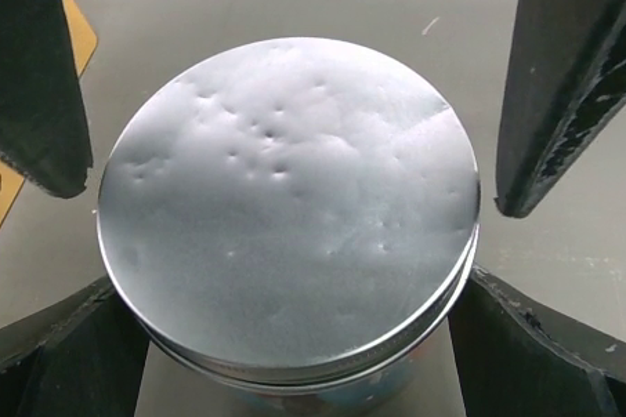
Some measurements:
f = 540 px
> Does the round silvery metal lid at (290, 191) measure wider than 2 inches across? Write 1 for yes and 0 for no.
1
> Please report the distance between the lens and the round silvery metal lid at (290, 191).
Around 4.4 inches.
